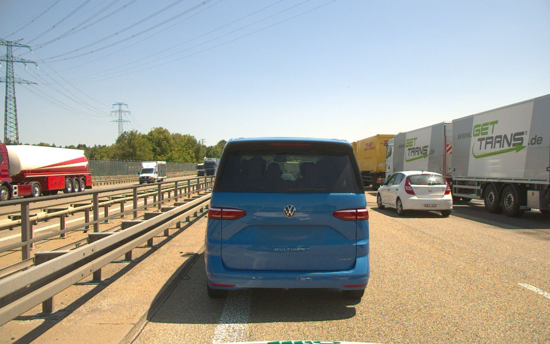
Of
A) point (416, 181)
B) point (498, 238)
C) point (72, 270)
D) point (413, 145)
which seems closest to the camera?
point (72, 270)

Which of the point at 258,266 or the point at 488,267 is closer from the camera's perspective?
the point at 258,266

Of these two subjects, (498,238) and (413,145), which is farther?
(413,145)

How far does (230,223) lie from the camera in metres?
4.81

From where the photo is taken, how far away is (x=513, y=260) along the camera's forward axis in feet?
26.1

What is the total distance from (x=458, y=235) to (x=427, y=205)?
4.06 meters

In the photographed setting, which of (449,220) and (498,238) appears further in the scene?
(449,220)

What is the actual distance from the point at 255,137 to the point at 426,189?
11.0 metres

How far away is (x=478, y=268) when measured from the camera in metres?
7.35

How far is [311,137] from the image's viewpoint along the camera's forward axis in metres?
5.10

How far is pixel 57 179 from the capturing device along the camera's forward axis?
108 feet

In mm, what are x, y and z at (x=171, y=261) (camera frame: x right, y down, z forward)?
(-1703, 1384, 7290)

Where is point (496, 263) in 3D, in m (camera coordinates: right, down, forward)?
(3.65, 1.50, 7.78)

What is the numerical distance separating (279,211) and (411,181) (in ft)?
38.1

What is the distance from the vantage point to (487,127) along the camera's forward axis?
1719 centimetres

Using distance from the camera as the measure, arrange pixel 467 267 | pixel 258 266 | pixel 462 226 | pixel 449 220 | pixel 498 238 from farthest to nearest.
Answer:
pixel 449 220
pixel 462 226
pixel 498 238
pixel 467 267
pixel 258 266

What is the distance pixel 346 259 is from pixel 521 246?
20.9 feet

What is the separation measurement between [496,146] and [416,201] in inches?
156

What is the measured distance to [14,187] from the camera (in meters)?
27.4

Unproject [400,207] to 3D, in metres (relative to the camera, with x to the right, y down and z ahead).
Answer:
(4.16, 1.26, 15.95)

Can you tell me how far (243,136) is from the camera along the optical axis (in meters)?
5.14

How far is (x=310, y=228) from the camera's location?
4839 millimetres

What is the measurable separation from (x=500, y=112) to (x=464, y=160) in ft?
10.8
